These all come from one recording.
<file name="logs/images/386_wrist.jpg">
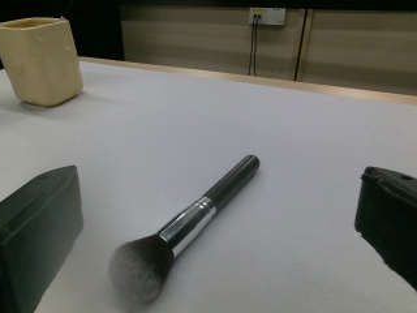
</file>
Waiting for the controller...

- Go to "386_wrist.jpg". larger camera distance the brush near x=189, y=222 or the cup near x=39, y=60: The cup
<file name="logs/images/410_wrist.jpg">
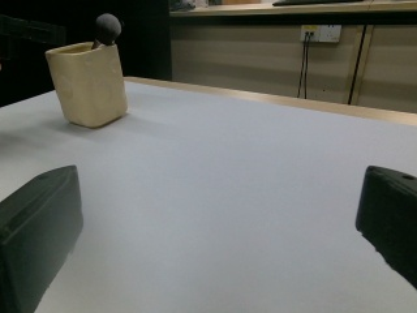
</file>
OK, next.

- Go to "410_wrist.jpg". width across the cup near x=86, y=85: 9.7 cm
